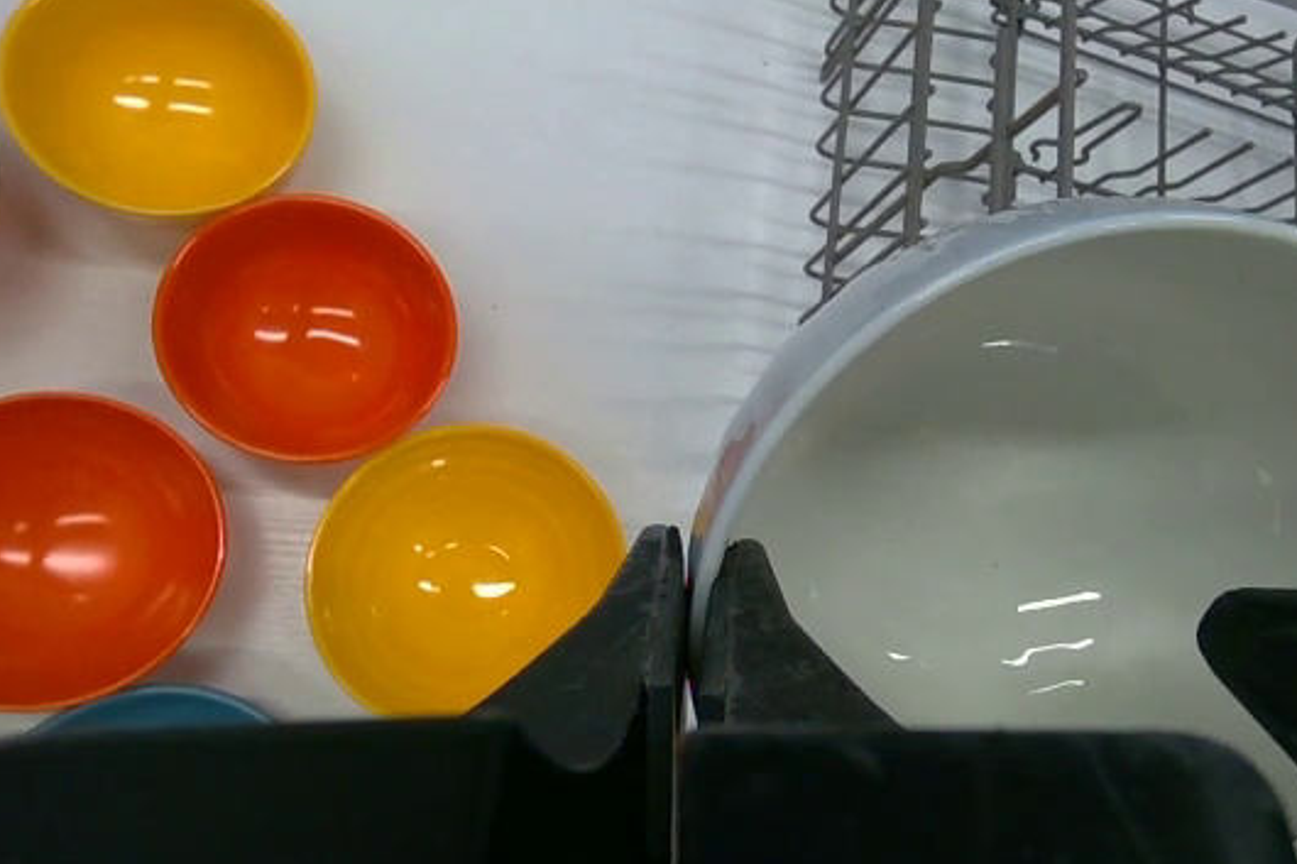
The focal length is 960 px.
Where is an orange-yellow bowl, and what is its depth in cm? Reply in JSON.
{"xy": [152, 84], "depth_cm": 39.5}
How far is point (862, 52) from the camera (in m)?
0.525
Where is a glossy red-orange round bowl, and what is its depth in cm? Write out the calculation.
Position in the image: (94, 525)
Opposite edges: (92, 397), (92, 696)
Size in pixels = 696 - 397 = 299 px
Physical size ≈ 10.7 cm
Depth = focal length · physical size / size in pixels = 960 · 10.7 / 299 = 34.4 cm
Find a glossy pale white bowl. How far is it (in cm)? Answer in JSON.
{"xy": [1082, 417], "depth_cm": 16.4}
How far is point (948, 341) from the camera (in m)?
0.149
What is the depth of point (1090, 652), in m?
0.176
